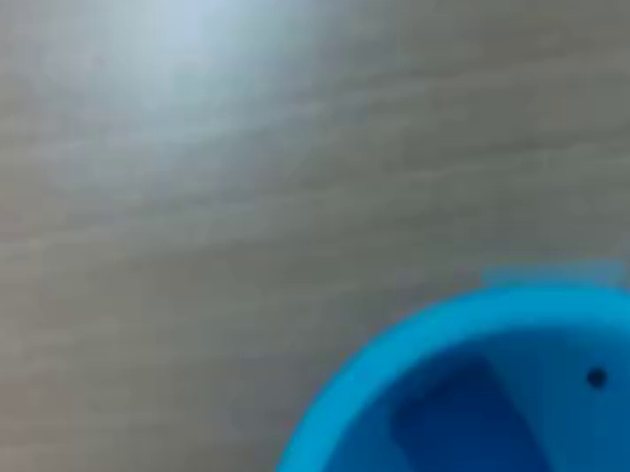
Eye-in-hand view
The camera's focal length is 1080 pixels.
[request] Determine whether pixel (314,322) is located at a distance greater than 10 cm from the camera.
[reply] Yes.
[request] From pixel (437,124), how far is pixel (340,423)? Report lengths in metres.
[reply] roughly 0.10 m
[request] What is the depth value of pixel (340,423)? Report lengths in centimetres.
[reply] That's 18 cm.
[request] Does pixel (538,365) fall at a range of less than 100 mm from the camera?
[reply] No.
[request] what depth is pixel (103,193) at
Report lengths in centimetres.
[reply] Close to 26 cm.
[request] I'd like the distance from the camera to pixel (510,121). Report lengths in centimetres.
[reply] 26 cm or so.
